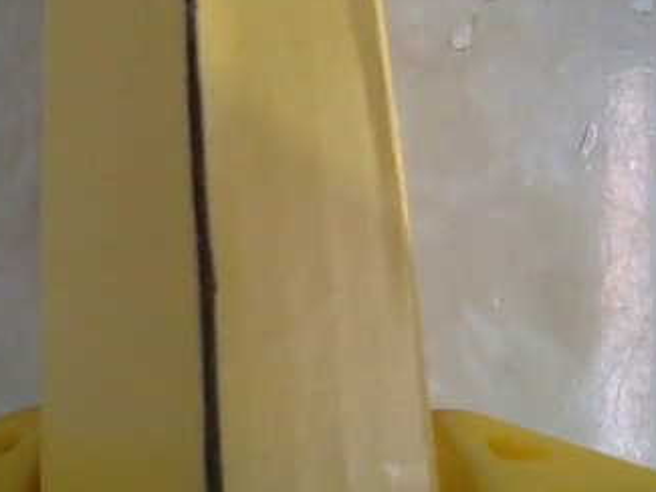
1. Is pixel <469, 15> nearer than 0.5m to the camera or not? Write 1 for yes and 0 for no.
1
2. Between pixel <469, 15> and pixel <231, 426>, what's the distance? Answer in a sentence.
As the crow flies, pixel <469, 15> to pixel <231, 426> is 0.181m.
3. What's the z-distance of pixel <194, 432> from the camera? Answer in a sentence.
Judging by eye, pixel <194, 432> is 0.068m from the camera.
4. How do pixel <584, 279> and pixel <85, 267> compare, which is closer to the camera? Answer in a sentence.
Comparing how far pixel <584, 279> and pixel <85, 267> are from the camera, the nearer is pixel <85, 267>.
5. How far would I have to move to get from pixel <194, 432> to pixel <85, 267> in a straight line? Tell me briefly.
Straight-line distance, pixel <194, 432> to pixel <85, 267>: 0.018m.
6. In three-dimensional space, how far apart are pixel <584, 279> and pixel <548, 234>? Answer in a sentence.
Pixel <584, 279> and pixel <548, 234> sit about 0.014m from each other.
